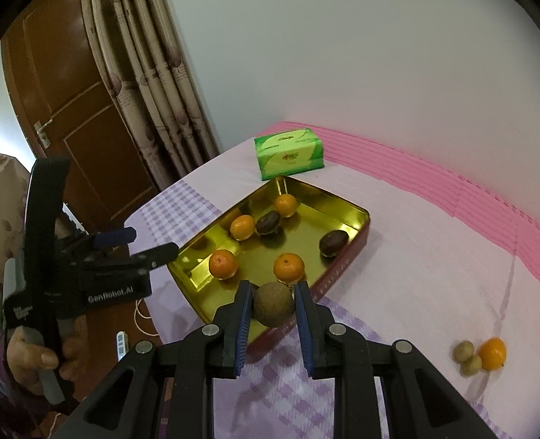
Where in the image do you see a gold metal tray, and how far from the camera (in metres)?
(360, 216), 0.282 metres

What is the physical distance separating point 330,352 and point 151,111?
122.4cm

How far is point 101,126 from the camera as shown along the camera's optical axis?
0.91m

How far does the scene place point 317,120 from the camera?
1.972 feet

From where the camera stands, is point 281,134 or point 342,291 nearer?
point 342,291

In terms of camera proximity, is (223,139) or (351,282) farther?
(223,139)

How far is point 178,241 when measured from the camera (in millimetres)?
380

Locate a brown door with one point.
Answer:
[75,104]

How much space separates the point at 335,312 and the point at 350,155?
1.184 feet

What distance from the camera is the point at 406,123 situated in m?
0.40

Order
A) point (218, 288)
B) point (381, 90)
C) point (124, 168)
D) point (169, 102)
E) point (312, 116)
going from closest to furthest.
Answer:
point (218, 288) < point (381, 90) < point (312, 116) < point (169, 102) < point (124, 168)

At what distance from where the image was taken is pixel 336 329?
0.07 meters

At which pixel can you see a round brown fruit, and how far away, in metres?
(274,304), 0.104 metres

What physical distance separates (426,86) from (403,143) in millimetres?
158

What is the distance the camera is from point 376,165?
419mm

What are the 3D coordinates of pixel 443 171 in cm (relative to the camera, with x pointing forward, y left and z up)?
(36.1, -36.9, 10.8)

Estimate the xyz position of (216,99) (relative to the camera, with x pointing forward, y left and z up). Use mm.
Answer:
(953, 259, 586)

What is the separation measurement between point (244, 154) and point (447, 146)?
1.622ft

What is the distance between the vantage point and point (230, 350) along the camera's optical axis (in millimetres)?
65

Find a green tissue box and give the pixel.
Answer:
(290, 157)

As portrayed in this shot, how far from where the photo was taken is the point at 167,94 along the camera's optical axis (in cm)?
95.7
